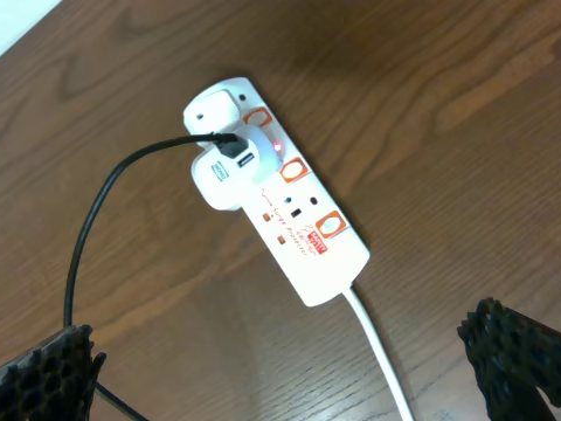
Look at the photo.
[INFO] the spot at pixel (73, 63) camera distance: 392mm
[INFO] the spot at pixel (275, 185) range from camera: 311mm
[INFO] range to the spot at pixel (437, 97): 315mm
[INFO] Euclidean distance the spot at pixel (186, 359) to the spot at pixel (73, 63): 326mm
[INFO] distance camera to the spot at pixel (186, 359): 345mm
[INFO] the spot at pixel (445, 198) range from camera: 308mm
